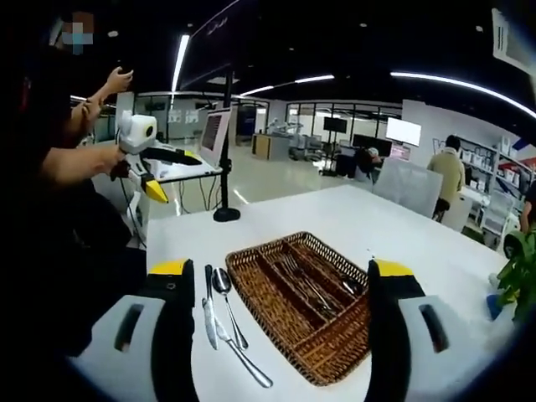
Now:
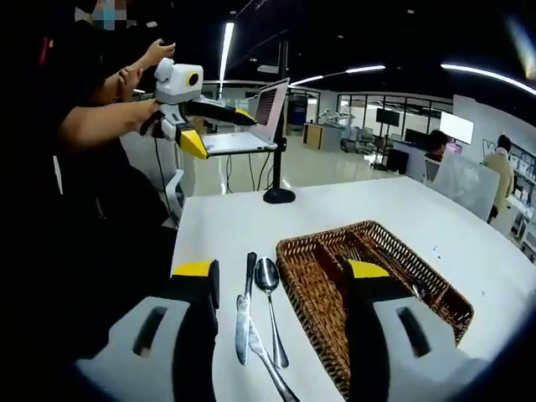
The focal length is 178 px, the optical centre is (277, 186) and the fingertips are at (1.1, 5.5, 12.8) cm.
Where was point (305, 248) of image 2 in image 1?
[249, 258]
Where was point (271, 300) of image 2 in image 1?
[227, 300]
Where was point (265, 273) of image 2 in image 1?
[219, 280]
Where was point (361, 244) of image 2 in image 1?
[295, 251]
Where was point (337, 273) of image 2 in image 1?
[275, 276]
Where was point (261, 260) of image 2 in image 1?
[216, 269]
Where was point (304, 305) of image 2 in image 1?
[251, 301]
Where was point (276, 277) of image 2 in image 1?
[229, 282]
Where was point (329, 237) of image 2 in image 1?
[268, 248]
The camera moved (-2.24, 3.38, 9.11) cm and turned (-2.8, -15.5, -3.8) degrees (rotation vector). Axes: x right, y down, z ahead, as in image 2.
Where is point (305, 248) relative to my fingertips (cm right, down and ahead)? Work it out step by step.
Same point in image 1: (249, 258)
Lens distortion: too large to triangulate
Depth by eye ≈ 33.6 cm
Right of the camera ≈ 5.5 cm
Down from the camera ≈ 12.4 cm
Offset = (right, down, depth) − fingertips = (5.5, 12.4, 33.6) − (1.1, 5.5, 12.8) = (4.4, 6.9, 20.8) cm
Is that point where the fingertips would close? no
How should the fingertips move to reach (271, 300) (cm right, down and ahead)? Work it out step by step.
Same point in image 1: (227, 300)
Lens distortion: too large to triangulate
Depth by eye ≈ 23.8 cm
Right of the camera ≈ -1.0 cm
Down from the camera ≈ 18.1 cm
Offset = (right, down, depth) − fingertips = (-1.0, 18.1, 23.8) − (1.1, 5.5, 12.8) = (-2.1, 12.6, 11.0) cm
Is that point where the fingertips would close? no
